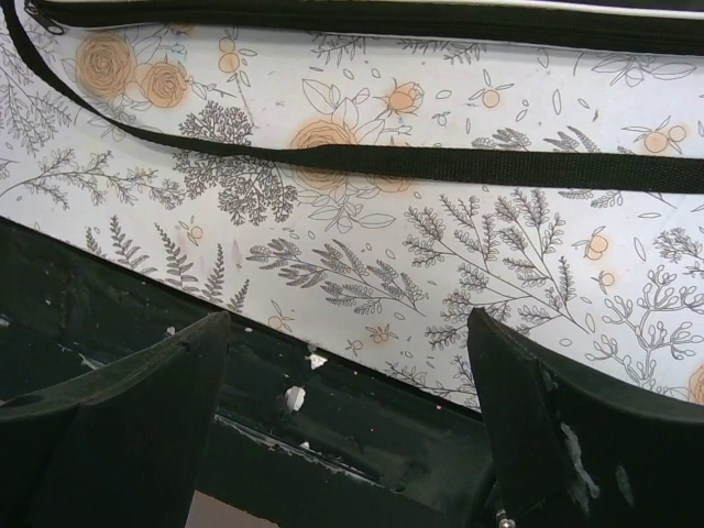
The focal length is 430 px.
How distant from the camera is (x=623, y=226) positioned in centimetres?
23.2

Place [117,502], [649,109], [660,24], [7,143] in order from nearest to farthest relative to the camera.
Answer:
[117,502]
[660,24]
[649,109]
[7,143]

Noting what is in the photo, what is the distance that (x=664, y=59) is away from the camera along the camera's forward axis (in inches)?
8.72

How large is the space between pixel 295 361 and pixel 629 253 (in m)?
0.20

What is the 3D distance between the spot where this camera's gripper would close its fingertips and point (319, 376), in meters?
0.13

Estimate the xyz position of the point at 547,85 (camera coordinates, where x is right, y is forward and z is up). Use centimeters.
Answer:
(10.5, 23.0, 9.9)

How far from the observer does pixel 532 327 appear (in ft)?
0.80

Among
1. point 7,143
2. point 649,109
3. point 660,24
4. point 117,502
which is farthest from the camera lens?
point 7,143

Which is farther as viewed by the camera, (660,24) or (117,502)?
(660,24)

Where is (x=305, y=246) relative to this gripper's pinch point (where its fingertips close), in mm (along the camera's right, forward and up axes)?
(-27, 107, 32)

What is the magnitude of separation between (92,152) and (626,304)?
0.33 m

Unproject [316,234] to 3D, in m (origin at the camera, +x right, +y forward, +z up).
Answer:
(-0.021, 0.255, 0.020)

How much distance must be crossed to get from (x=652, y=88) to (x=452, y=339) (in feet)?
0.56

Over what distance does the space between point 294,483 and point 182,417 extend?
192 millimetres

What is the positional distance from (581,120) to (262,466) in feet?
0.91

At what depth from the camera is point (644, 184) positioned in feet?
0.75

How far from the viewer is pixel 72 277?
0.922 ft

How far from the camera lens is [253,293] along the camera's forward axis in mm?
263

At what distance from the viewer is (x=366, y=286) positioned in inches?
10.01

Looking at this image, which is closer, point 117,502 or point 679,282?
point 117,502

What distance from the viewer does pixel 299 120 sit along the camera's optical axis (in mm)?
249

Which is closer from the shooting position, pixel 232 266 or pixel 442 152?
pixel 442 152

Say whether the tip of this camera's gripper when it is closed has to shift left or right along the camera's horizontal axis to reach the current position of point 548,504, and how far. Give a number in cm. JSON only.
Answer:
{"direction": "right", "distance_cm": 4.3}

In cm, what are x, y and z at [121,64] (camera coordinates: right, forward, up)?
(-14.0, 25.9, 12.4)

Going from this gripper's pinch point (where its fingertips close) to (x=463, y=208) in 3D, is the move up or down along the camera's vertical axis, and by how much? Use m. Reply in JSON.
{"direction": "up", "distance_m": 0.053}

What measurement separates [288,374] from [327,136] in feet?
0.48

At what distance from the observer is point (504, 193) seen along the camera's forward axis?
0.24 meters
